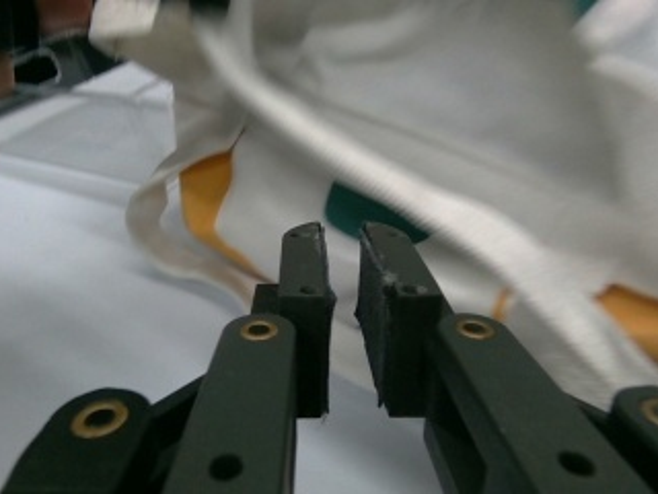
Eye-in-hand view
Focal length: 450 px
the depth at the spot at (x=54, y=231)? 321 mm.
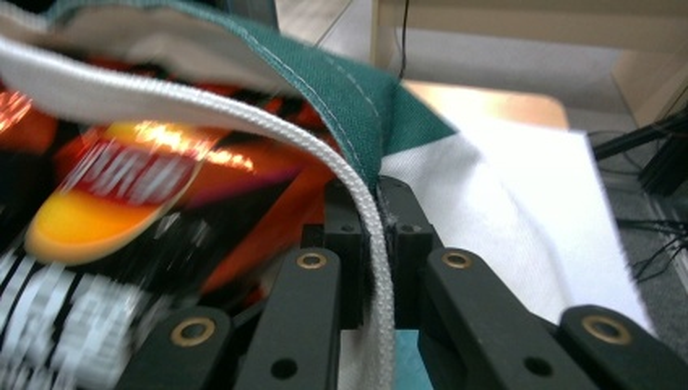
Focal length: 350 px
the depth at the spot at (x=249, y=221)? 107 mm.
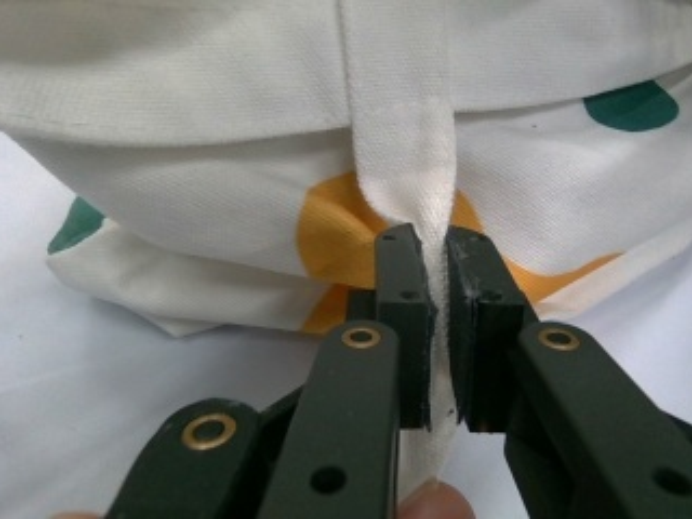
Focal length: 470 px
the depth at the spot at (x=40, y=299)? 145 mm.
